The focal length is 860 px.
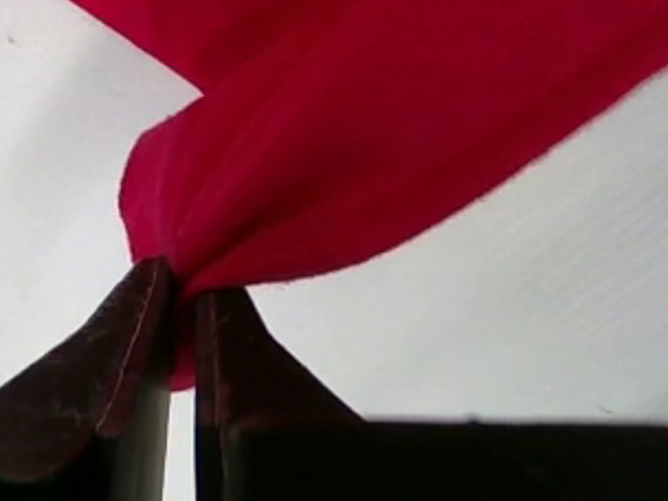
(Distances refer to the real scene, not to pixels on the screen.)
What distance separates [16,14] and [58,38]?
0.45 inches

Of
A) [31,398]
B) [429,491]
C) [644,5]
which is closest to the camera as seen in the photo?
[429,491]

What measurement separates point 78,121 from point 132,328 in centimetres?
12.2

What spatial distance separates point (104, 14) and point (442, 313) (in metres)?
0.13

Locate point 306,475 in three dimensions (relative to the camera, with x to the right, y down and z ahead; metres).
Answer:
(-0.001, 0.010, 0.041)

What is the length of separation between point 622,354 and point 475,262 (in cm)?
5.5

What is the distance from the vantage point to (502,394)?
0.28 metres

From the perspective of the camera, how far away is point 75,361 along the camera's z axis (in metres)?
0.10

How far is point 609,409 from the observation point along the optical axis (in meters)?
0.28

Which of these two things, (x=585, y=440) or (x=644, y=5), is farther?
(x=644, y=5)

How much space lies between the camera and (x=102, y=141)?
21.9cm

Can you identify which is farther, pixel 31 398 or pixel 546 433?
pixel 31 398

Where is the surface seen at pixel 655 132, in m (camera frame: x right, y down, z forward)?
(0.075, -0.028, 0.210)

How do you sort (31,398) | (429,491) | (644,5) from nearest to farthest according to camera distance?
1. (429,491)
2. (31,398)
3. (644,5)

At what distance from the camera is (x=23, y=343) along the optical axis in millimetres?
275

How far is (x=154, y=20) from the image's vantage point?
19.3cm

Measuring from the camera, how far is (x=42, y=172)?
0.23 metres

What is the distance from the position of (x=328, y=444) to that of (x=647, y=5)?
0.540ft

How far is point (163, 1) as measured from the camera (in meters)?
0.19

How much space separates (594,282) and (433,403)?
6.7 cm

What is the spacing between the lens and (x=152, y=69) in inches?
8.02

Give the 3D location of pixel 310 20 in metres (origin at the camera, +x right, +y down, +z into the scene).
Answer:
(-0.005, -0.051, 0.188)
